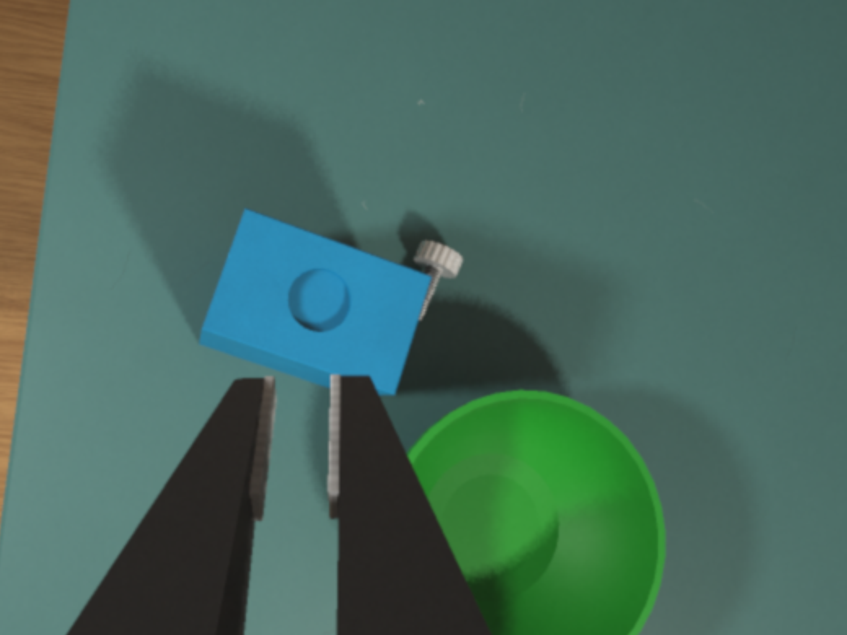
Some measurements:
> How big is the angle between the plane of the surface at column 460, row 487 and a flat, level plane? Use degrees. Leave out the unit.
2
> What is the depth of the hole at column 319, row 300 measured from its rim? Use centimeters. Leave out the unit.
0.3
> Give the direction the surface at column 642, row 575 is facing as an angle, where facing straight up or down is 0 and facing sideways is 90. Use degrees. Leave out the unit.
80
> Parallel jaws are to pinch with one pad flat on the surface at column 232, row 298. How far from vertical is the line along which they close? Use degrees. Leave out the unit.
0
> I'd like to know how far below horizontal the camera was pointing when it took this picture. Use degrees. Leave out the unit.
74
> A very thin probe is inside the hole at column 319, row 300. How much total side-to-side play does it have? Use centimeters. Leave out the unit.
2.1
